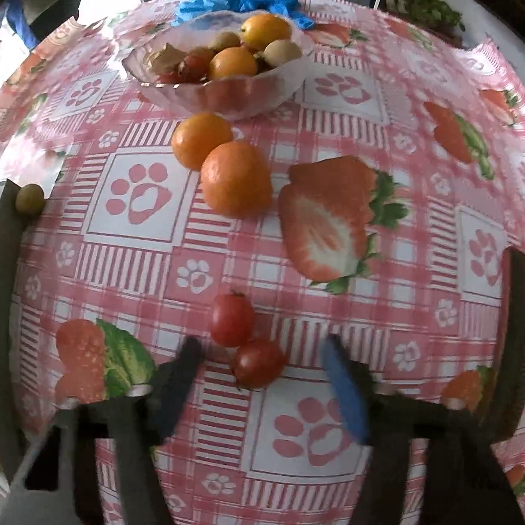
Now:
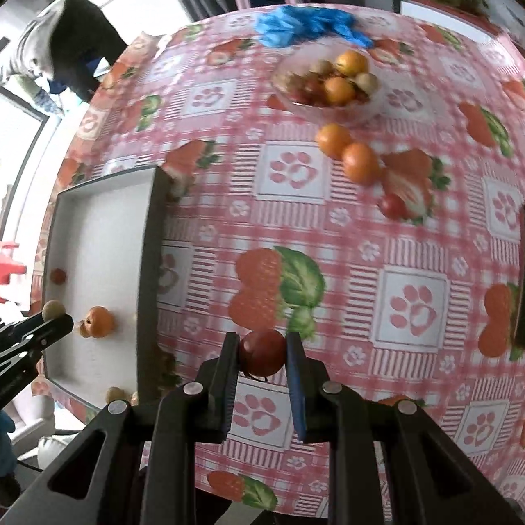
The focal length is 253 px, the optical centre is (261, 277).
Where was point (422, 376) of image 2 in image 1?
[328, 506]
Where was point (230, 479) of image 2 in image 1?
out of view
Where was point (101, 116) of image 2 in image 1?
out of view
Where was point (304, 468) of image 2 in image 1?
out of view
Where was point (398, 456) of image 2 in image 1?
on the gripper
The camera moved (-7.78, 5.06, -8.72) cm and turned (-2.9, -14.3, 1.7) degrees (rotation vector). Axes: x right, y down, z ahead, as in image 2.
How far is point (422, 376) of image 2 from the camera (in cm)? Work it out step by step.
Same point in image 1: (328, 506)
Lens distortion: too large to triangulate
Estimated depth ≈ 19.1 cm
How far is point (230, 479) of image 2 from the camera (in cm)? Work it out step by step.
Same point in image 1: out of view, so can't triangulate
Estimated depth ≈ 22.0 cm
